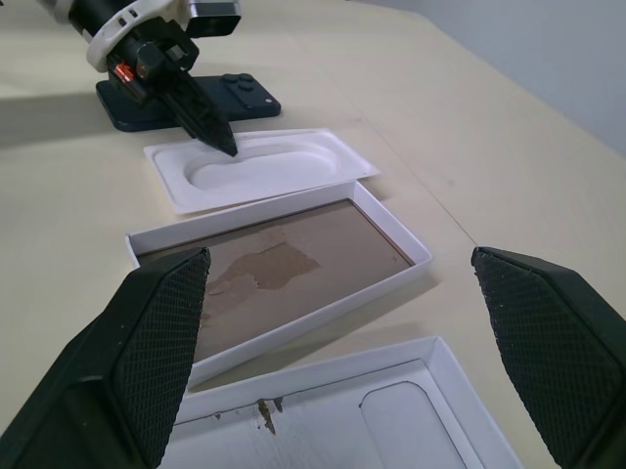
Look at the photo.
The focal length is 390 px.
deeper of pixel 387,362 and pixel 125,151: pixel 125,151
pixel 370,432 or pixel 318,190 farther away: pixel 318,190
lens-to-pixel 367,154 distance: 0.364 m
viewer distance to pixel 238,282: 0.229 m
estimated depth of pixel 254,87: 0.401 m
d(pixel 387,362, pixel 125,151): 0.244 m
